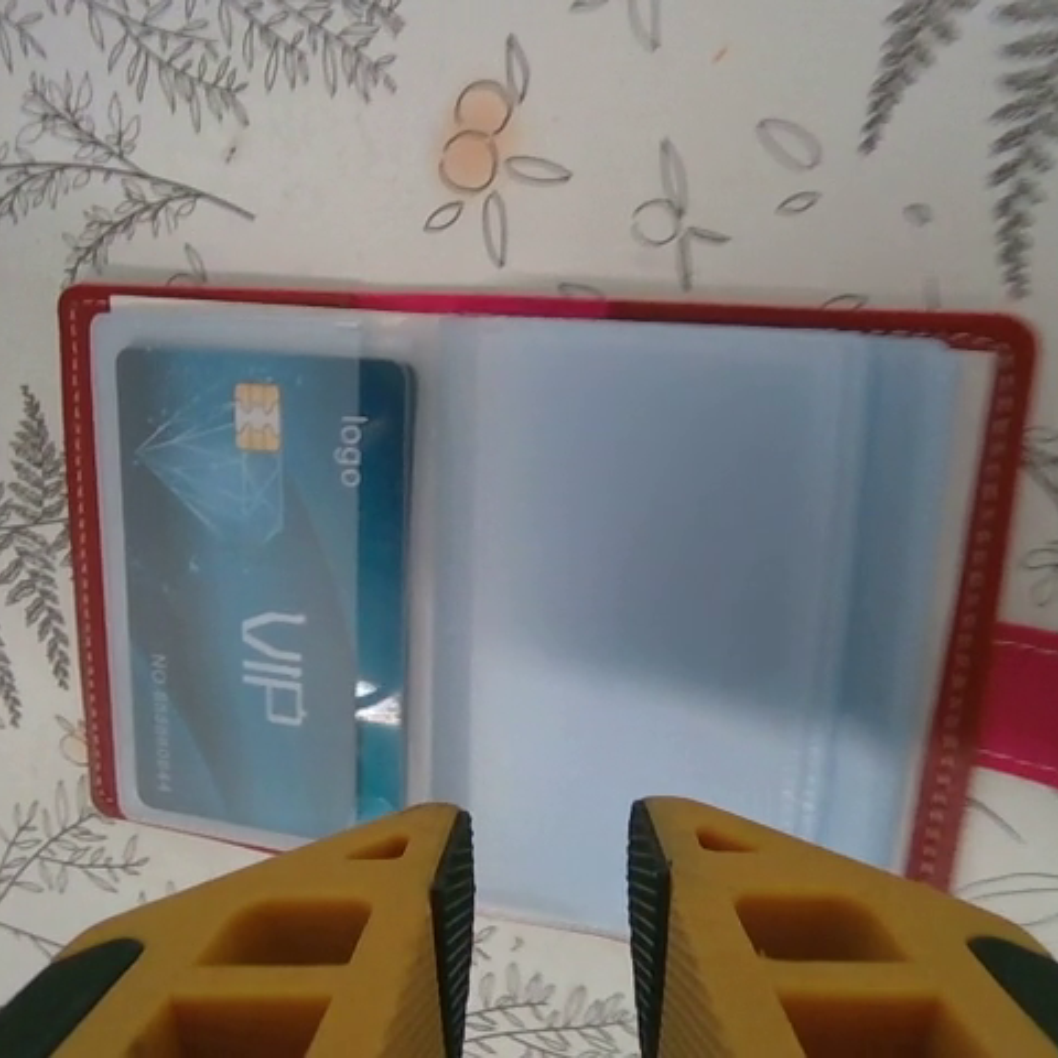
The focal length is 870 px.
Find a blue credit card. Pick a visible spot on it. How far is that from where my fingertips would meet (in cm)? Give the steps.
Where the fingertips would meet: pixel (552, 843), depth ≈ 9.4 cm
Blue credit card: pixel (263, 461), depth ≈ 14.6 cm
Forward = object depth - fingertip depth = 14.6 - 9.4 = 5.2 cm
Right of the fingertips ≈ -4.8 cm
Down from the fingertips ≈ -4.5 cm
Total distance = sqrt(forward^2 + right^2 + down^2) = sqrt(5.2^2 + (-4.8)^2 + (-4.5)^2) = 8.4 cm
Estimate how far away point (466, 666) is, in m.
0.141
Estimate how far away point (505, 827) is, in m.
0.145
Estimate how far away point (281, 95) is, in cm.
14.3
